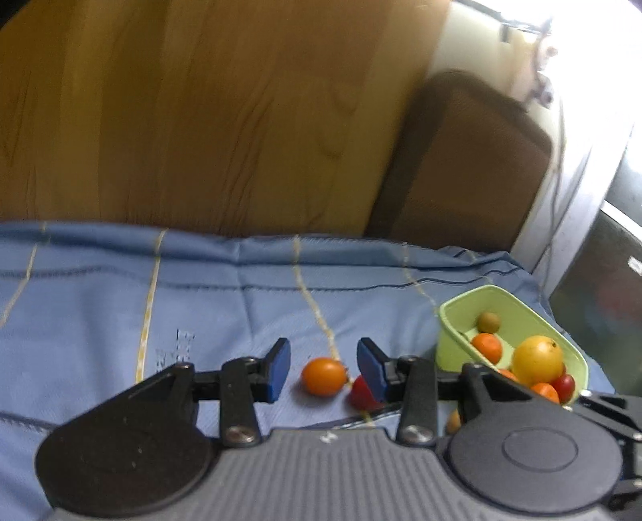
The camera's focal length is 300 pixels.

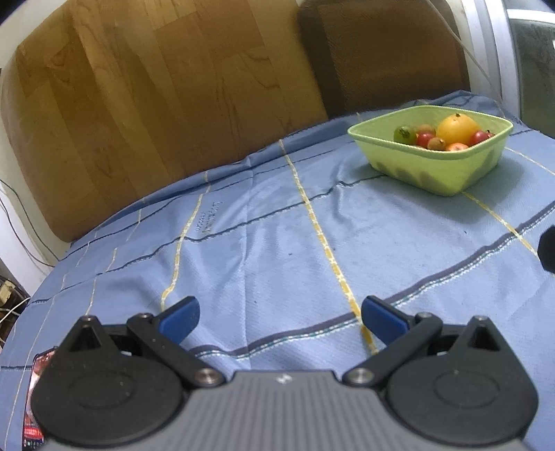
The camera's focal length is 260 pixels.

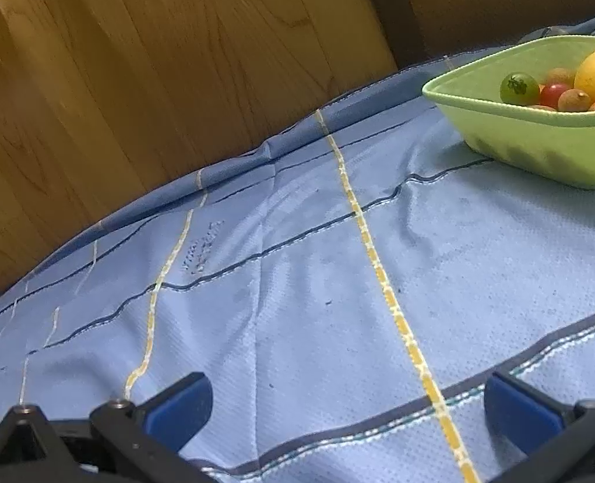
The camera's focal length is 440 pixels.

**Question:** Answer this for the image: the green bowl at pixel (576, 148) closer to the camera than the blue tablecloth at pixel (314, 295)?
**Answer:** Yes.

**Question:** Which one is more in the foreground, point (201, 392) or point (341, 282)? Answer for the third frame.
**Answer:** Point (201, 392).

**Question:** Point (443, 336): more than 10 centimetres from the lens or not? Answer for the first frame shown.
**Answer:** Yes.

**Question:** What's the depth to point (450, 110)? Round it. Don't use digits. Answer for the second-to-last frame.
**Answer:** Twenty-seven centimetres.

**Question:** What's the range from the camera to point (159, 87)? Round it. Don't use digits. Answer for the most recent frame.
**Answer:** Forty-six centimetres.

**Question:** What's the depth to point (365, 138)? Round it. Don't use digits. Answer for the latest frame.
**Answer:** Forty-one centimetres.

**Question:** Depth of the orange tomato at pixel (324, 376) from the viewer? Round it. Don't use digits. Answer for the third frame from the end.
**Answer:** Nineteen centimetres.

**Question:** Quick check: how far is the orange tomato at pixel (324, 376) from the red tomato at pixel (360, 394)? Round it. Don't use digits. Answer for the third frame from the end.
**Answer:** Three centimetres.

